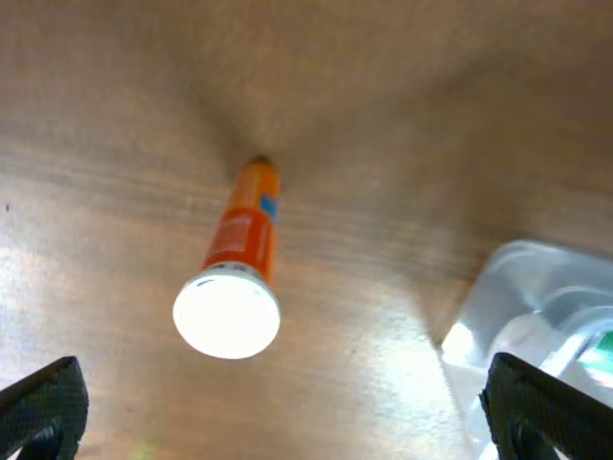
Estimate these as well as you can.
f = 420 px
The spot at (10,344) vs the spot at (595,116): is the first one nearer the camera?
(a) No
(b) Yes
(a)

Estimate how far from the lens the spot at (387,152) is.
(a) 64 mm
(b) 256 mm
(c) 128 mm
(b)

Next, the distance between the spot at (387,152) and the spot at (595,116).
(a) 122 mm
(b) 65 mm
(a)

